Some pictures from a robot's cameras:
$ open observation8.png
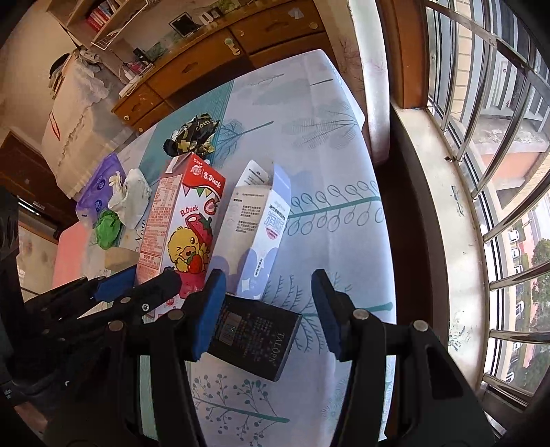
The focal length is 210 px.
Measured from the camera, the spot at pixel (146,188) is 11.1 inches away.
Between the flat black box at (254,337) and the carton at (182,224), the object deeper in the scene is the carton.
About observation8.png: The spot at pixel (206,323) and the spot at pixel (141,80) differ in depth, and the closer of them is the spot at pixel (206,323).
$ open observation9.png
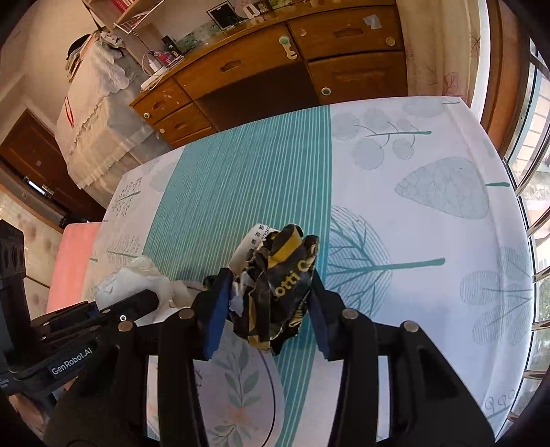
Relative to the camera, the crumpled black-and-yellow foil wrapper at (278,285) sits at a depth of 3.8 inches.
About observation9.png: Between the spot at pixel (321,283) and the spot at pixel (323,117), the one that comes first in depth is the spot at pixel (321,283).
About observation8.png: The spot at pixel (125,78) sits 36.0 inches from the camera.
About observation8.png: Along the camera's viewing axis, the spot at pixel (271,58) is 27.4 inches out.
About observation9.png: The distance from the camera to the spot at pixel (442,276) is 3.8 inches.
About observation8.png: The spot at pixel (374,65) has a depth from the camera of 16.1 inches.
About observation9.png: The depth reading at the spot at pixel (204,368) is 5.3 inches.
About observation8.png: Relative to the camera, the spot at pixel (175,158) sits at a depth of 7.2 inches.
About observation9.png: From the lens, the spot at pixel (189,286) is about 7.0 inches away.
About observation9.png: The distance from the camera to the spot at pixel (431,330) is 3.4 inches.
